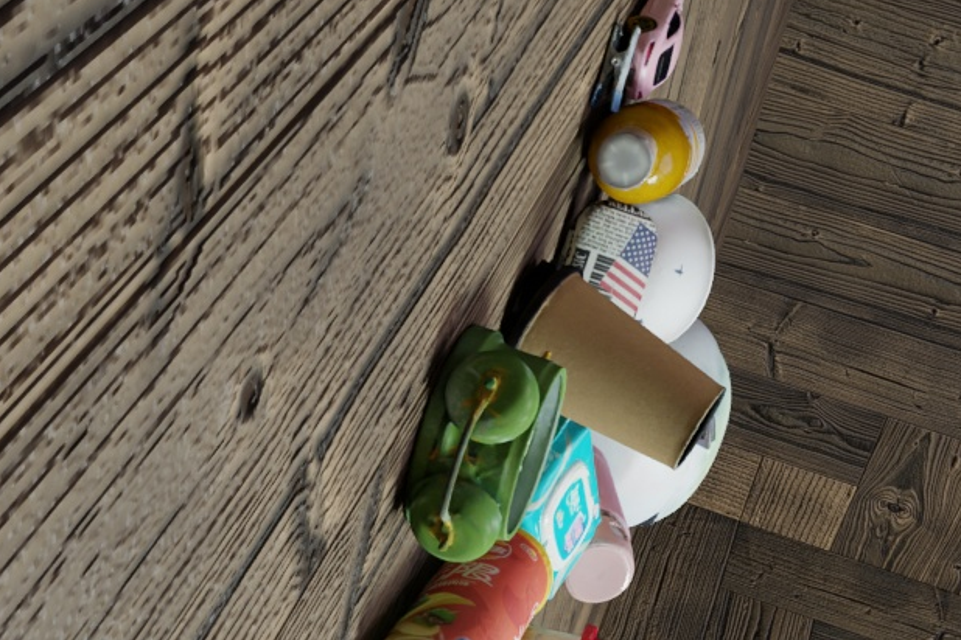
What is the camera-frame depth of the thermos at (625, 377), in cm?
89.1
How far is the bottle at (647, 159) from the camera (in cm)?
98.8
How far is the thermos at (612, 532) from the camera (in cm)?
117.1
